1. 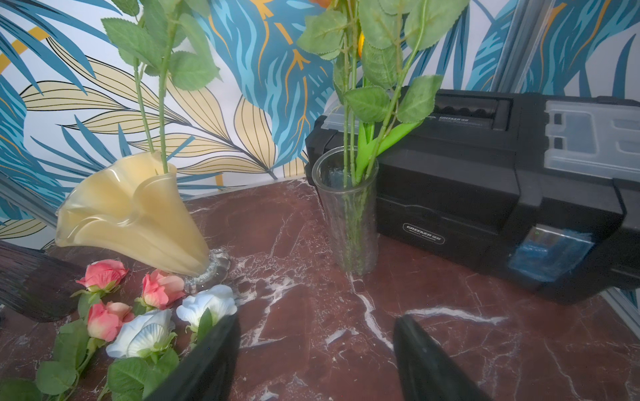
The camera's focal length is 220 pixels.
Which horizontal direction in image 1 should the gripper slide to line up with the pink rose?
Left
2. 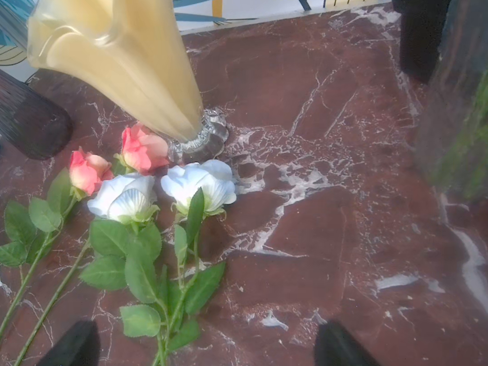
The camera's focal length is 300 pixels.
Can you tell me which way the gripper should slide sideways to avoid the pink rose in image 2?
Right
